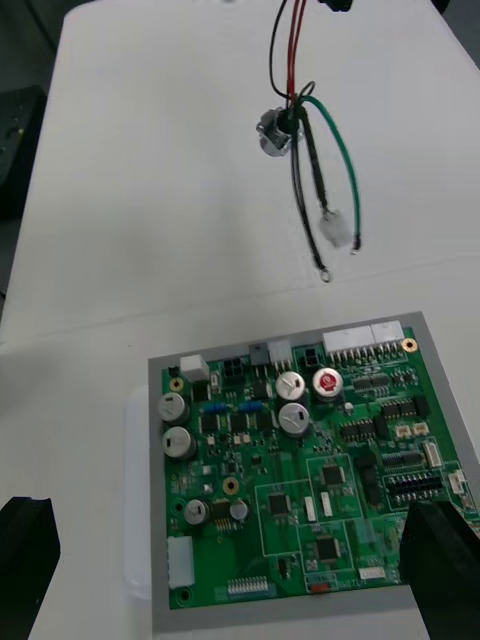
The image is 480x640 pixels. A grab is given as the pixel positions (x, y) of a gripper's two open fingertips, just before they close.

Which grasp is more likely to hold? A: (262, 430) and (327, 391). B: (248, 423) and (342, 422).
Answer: B

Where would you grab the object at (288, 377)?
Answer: [[292, 367], [298, 446]]

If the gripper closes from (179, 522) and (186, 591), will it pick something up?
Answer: No

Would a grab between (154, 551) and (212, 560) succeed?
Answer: Yes

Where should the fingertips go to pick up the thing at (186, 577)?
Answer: [[151, 567], [214, 565]]

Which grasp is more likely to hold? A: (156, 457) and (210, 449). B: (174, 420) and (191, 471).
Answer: A

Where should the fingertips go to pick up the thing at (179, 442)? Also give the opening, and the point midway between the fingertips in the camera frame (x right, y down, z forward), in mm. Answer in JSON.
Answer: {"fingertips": [[156, 445], [209, 444]], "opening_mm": 34, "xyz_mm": [-33, 78, 248]}

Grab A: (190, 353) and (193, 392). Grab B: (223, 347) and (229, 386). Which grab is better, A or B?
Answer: A

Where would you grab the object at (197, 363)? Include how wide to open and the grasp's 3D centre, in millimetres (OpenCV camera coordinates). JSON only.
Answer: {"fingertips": [[196, 348], [199, 395]], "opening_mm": 34, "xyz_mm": [-25, 34, 267]}

